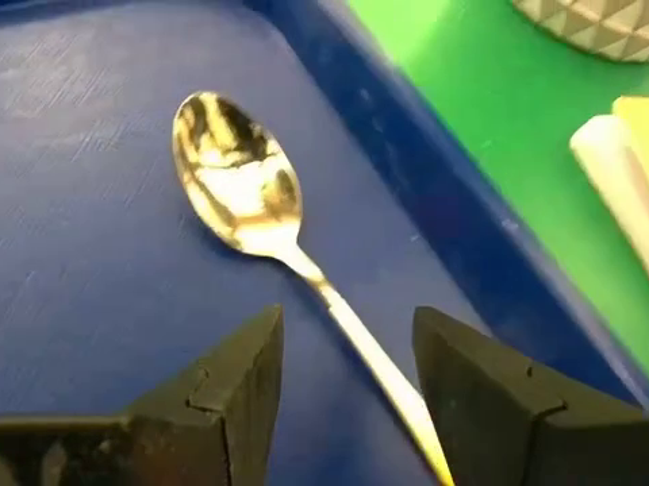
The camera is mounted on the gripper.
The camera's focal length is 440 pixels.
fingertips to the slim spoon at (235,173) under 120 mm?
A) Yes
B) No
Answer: A
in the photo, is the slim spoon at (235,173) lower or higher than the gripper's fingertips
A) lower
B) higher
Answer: B
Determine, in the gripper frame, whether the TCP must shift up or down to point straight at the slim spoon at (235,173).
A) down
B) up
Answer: B
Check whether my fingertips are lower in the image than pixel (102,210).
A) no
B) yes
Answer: B
